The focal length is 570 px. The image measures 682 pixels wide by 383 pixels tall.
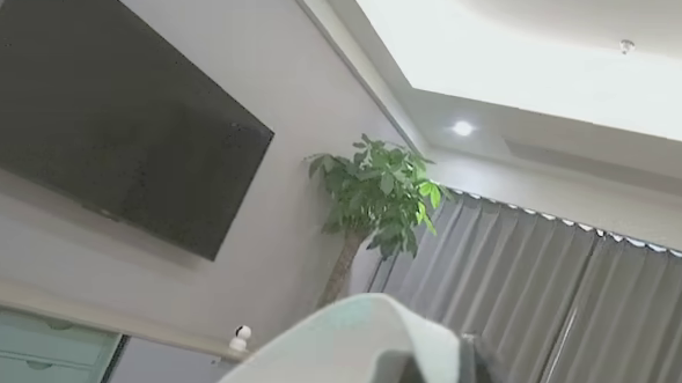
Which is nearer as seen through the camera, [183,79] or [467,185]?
[183,79]

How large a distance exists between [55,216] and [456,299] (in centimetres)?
235.6

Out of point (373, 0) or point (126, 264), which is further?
point (373, 0)

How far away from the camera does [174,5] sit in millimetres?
2599

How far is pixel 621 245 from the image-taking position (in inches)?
132.22

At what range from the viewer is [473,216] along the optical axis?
3916 mm

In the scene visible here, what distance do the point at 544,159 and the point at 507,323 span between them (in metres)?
1.098

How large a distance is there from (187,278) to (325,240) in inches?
38.29

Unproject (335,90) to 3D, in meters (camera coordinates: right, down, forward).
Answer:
(-0.016, -0.546, 3.425)

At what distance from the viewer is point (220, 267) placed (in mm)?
2996

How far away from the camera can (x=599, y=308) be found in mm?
3258

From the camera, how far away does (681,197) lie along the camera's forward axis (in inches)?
124.81

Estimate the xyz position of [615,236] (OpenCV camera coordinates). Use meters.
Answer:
(1.715, 0.255, 3.394)

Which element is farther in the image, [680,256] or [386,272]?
[386,272]

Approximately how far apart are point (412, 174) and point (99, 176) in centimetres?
168.1

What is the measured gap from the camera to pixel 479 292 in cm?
366.9

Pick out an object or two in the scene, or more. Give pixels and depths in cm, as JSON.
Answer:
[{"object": "wall tv", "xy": [97, 137], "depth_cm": 237.4}, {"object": "plant", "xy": [374, 191], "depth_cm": 331.3}]

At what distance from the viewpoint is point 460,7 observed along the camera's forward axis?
3017 mm
